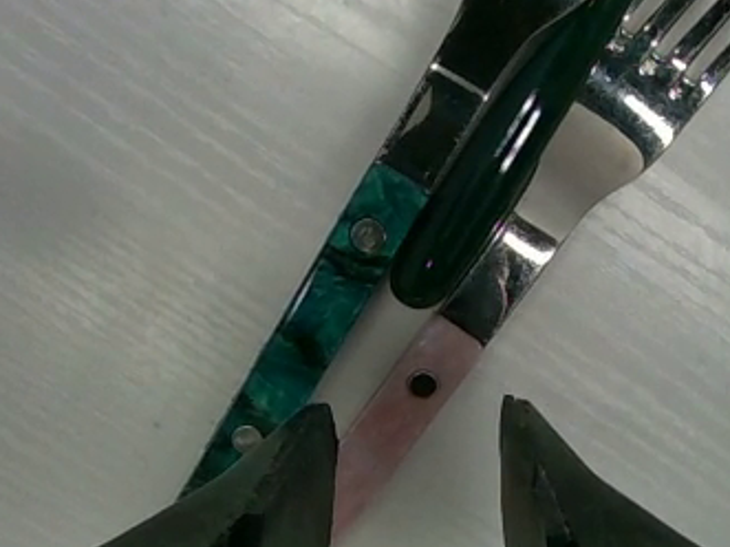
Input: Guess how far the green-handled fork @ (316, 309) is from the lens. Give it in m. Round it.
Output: 0.16 meters
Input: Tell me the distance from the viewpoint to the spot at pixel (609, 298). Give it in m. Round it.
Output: 0.17 meters
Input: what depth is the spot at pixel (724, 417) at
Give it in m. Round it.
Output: 0.17 meters
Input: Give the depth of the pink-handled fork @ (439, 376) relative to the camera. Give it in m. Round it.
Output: 0.17 meters
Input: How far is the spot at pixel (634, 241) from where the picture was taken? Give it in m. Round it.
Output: 0.16 meters
